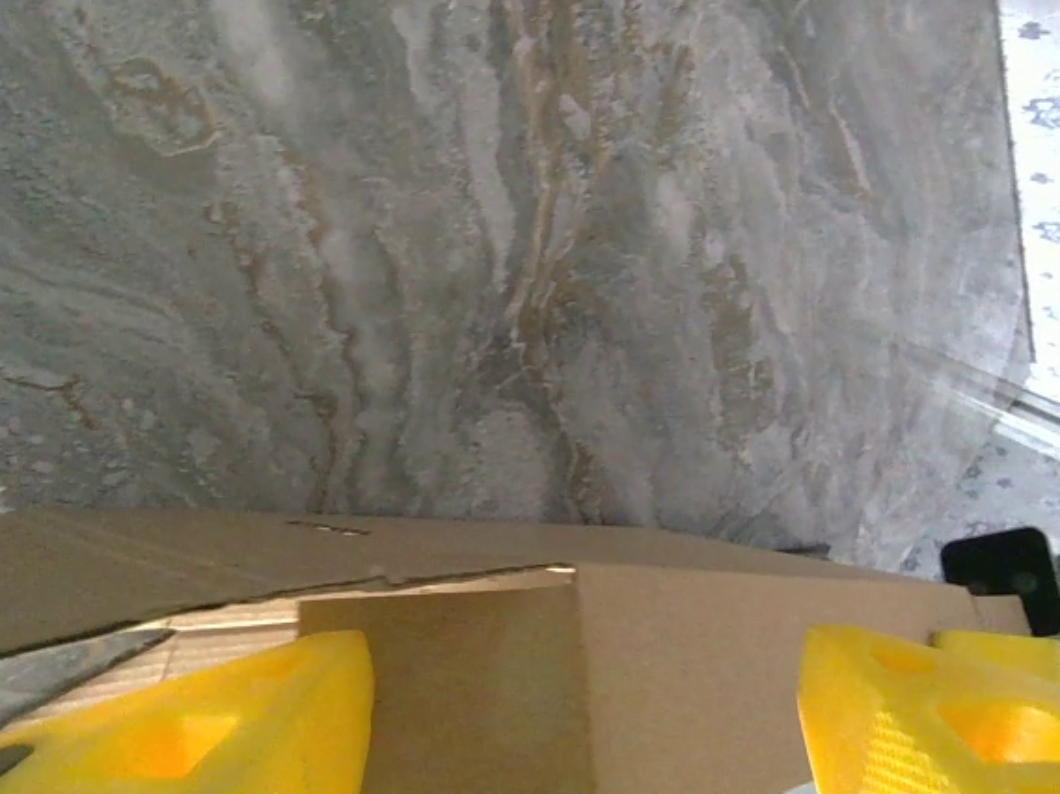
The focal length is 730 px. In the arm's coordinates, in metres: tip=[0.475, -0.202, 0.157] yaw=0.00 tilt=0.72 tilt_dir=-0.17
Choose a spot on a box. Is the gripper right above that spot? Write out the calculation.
Box: at (587, 679)
Where the gripper would land: (503, 591)
Error right in the picture ≈ 0.005 m
Error up in the picture ≈ -0.011 m
Picture right, in the arm's axes = (cos(yaw), sin(yaw)) = (cos(0.00), sin(0.00)) = (1.000, 0.000)
Picture up, in the arm's axes = (-sin(yaw), cos(yaw)) = (0.000, 1.000)
Move = error right × picture right + error up × picture up = 0.005 × (1.000, 0.000) + (-0.011) × (0.000, 1.000) = (0.005, -0.011) m
New position = tip + move = (0.475, -0.202) + (0.005, -0.011) = (0.480, -0.213) m
Length of the move = √(0.005² + (-0.011)²) = 0.012 m
Lined up (within 0.02 m)? 0.012 < 0.02, so yes
